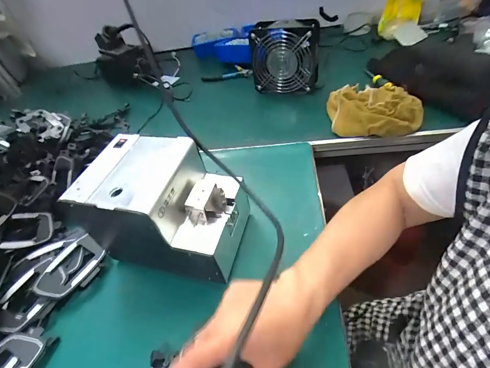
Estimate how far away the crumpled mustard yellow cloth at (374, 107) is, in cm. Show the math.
Edge pixels: (326, 111), (423, 109)
Actual size ~ 18.9 cm
Size in pixels = sqrt((423 - 326)**2 + (111 - 109)**2) = 97 px
Focal length ~ 270 px
Distance = focal length * actual size / size in pixels = 270 * 18.9 / 97 = 52.6 cm
